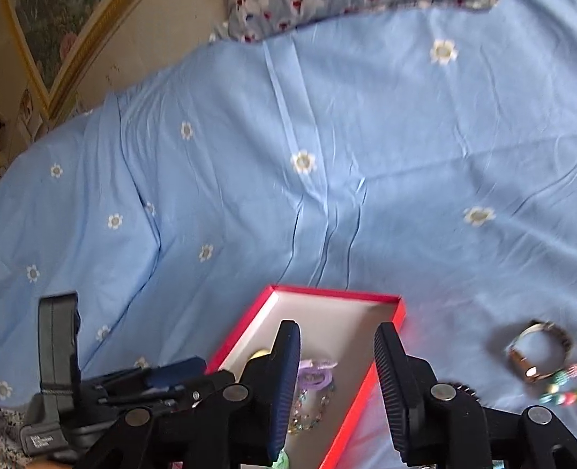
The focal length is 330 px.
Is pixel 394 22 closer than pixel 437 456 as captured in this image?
No

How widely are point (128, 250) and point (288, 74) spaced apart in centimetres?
63.2

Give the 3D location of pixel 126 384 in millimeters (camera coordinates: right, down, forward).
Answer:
(-142, 124, 235)

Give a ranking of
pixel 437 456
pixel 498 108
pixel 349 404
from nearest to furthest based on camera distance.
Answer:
pixel 437 456 → pixel 349 404 → pixel 498 108

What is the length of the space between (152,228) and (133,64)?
0.639 m

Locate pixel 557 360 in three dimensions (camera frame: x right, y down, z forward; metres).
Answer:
(0.235, 0.113, 0.203)

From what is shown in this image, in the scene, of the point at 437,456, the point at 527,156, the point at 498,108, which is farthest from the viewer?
the point at 498,108

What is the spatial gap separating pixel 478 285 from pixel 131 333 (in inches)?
27.64

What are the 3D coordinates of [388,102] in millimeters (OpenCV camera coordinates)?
(169, -233, 523)

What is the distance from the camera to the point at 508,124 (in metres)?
0.405

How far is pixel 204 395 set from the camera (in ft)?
0.705

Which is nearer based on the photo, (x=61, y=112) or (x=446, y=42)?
(x=446, y=42)

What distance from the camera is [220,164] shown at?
0.720 metres

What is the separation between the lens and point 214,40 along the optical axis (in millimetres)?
676

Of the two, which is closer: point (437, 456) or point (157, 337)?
point (437, 456)

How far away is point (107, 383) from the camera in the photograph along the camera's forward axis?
228mm

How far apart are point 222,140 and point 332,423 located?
593 mm

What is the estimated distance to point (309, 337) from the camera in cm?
40.0

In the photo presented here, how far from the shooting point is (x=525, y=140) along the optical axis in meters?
0.386

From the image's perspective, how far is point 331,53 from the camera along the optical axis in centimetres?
54.5

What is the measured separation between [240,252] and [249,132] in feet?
0.811

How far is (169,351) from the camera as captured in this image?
1.797 ft

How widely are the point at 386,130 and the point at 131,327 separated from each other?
693 millimetres
